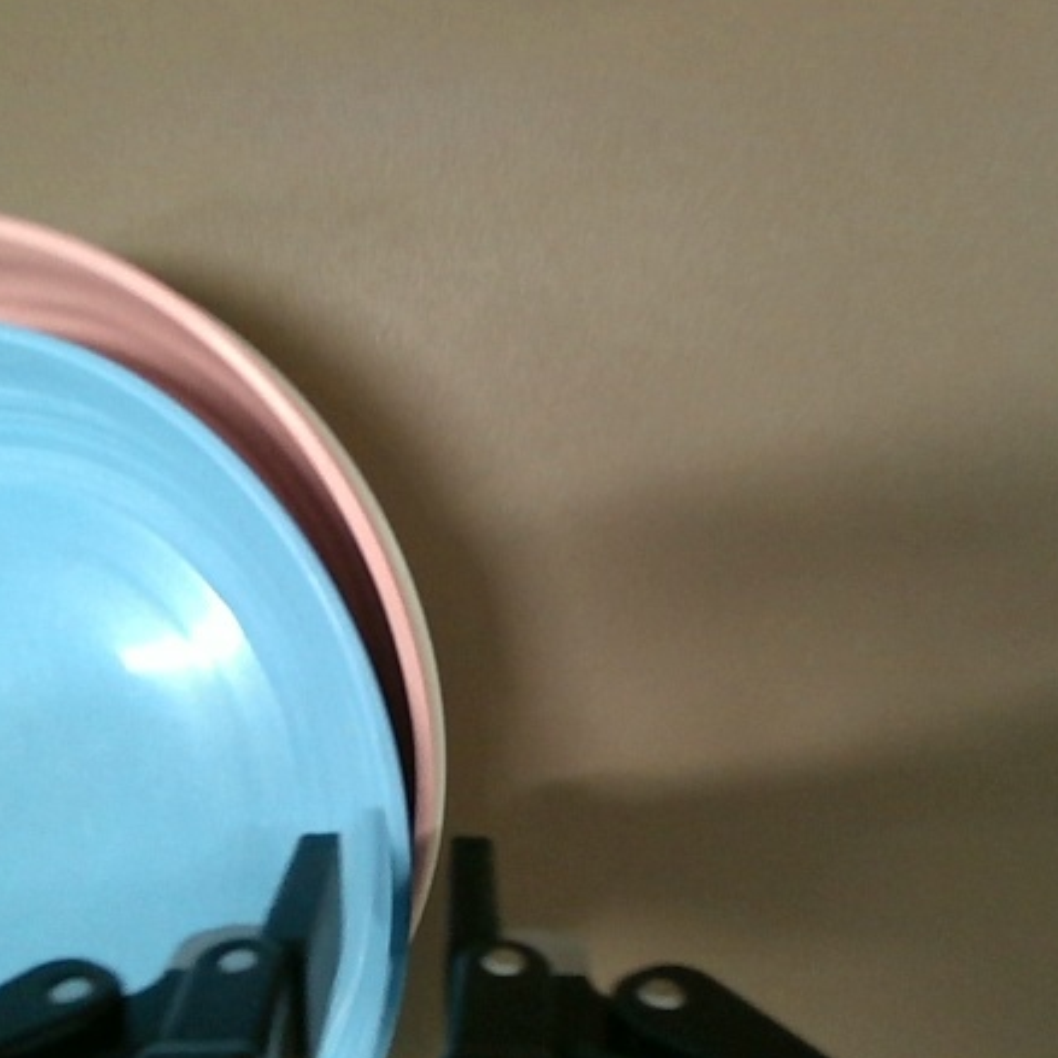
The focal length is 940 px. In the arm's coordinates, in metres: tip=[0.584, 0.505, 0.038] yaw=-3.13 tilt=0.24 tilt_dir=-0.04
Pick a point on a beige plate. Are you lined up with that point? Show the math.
Beige plate: at (430, 721)
Where the gripper would land: (401, 889)
Gap right in the image ≈ 0.003 m
Gap up in the image ≈ 0.029 m
Image right, in the arm's axes = (cos(yaw), sin(yaw)) = (cos(-3.13), sin(-3.13)) = (-1.000, -0.012)
Image up, in the arm's axes = (-sin(yaw), cos(yaw)) = (0.012, -1.000)
Move = gap right × image right + gap up × image up = 0.003 × (-1.000, -0.012) + 0.029 × (0.012, -1.000) = (-0.003, -0.029) m
Goal = tip + move = (0.584, 0.505) + (-0.003, -0.029) = (0.581, 0.476) m
Length of the move = √((-0.003)² + (-0.029)²) = 0.029 m
Lined up (within 0.02 m)? 0.029 ≥ 0.02, so no
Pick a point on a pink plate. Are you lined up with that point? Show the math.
Pink plate: at (44, 263)
Where the gripper would land: (401, 889)
Gap right in the image ≈ -0.070 m
Gap up in the image ≈ 0.115 m
Image right, in the arm's axes = (cos(yaw), sin(yaw)) = (cos(-3.13), sin(-3.13)) = (-1.000, -0.012)
Image up, in the arm's axes = (-sin(yaw), cos(yaw)) = (0.012, -1.000)
Move = gap right × image right + gap up × image up = -0.070 × (-1.000, -0.012) + 0.115 × (0.012, -1.000) = (0.071, -0.114) m
Goal = tip + move = (0.584, 0.505) + (0.071, -0.114) = (0.655, 0.391) m
Length of the move = √(0.071² + (-0.114)²) = 0.134 m
Lined up (within 0.02 m)? 0.134 ≥ 0.02, so no
